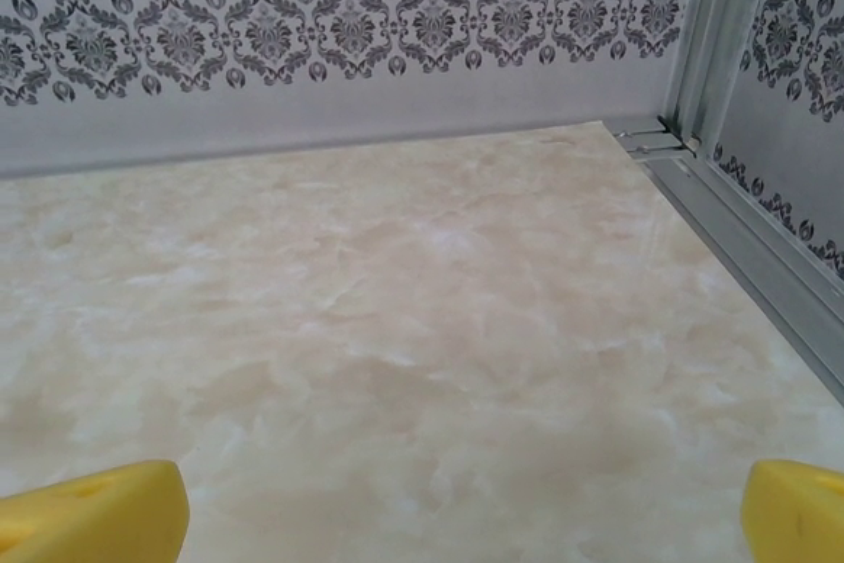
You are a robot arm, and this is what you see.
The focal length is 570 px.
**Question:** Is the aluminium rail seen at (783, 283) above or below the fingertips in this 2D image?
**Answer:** In the 2D image, the aluminium rail seen at (783, 283) is above the fingertips.

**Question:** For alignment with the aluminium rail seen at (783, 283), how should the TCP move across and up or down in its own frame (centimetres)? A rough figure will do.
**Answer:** The gripper should go 19 centimetres to the right and 8 centimetres down.

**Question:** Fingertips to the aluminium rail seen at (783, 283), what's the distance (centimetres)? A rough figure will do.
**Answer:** Distance is 31 centimetres.

